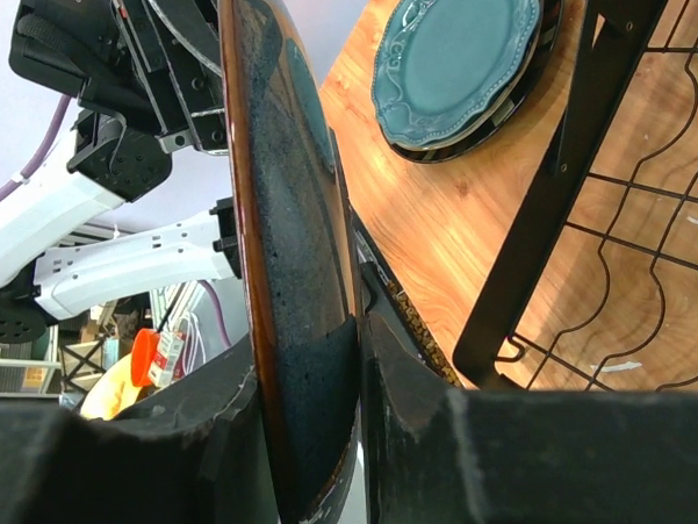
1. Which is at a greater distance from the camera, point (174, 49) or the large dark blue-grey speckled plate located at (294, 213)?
point (174, 49)
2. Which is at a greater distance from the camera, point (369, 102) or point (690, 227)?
point (369, 102)
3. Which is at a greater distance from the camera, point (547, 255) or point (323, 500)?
point (547, 255)
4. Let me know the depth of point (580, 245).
36.4 cm
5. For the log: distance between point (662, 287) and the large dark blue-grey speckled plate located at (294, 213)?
30.8 cm
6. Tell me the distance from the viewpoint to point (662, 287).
32.0 cm
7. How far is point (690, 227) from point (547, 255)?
8.9 cm
